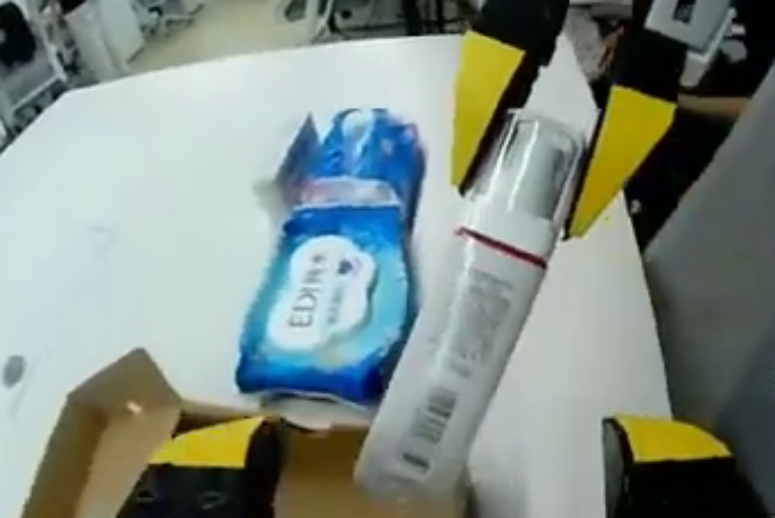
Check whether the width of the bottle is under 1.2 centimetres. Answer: No
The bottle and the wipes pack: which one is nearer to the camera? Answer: I'd say the bottle.
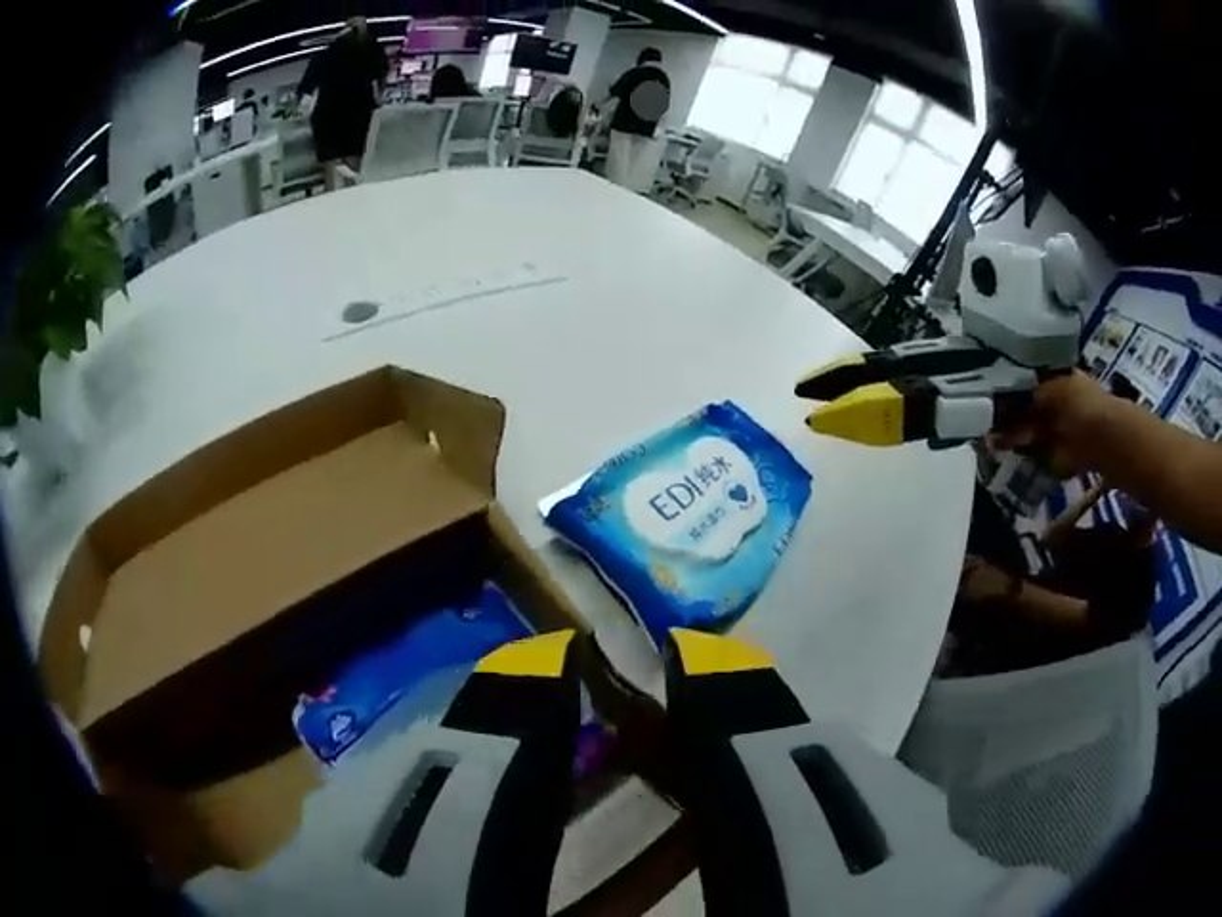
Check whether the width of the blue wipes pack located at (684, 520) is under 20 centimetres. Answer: Yes
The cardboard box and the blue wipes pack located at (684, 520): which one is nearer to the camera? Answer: I'd say the cardboard box.
